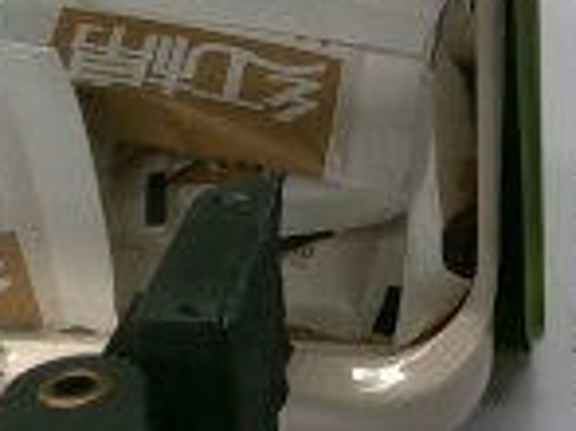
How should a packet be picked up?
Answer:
Pinch it gently by an exposed edge so the paper does not crush or tear.
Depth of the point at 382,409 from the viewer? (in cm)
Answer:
About 8.4 cm
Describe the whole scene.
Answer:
A cream container with rounded corners holds several white paper packets, one with a brown panel and large white characters. A dark gripper finger reaches over the container's edge. A green edge and a pale grey surface are visible on the right.
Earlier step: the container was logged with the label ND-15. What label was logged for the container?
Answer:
The container was logged with the label ND-15.
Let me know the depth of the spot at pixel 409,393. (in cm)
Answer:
About 8.5 cm
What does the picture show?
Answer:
It shows a dark gripper finger over a cream container filled with white and brown paper packets.
